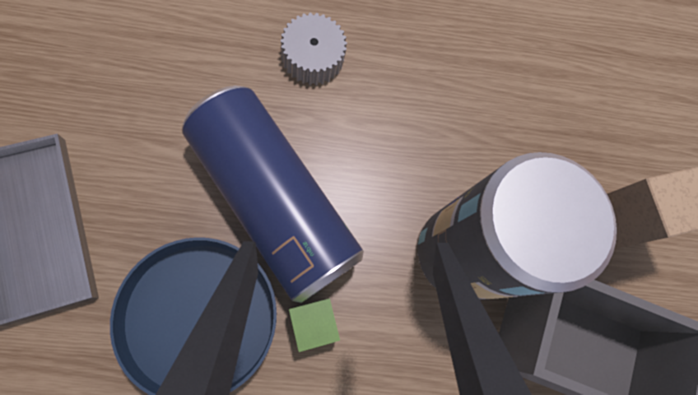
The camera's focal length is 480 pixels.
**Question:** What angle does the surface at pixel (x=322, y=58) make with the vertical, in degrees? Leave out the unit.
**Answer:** 90

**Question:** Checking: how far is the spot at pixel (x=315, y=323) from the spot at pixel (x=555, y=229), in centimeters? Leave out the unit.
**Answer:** 14.7

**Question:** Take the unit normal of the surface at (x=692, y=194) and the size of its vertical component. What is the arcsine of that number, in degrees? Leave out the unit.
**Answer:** 90

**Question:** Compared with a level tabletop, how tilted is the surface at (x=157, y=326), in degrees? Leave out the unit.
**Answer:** 0

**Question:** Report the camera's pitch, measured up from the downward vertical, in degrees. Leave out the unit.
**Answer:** 15

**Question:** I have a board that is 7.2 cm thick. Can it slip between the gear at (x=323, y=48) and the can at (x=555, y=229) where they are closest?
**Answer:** Yes.

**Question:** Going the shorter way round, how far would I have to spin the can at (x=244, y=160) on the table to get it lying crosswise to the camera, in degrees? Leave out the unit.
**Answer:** 55

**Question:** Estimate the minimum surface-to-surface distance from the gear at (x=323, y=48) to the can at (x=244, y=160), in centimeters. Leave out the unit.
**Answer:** 3.7

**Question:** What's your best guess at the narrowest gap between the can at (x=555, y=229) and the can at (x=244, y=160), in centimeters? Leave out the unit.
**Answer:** 4.1

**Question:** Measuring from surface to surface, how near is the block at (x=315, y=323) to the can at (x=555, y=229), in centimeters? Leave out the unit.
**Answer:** 6.7

